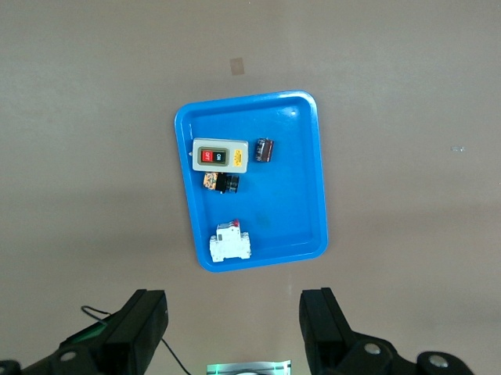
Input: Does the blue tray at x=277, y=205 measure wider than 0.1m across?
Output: yes
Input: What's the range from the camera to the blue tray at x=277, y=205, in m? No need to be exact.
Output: 0.62m
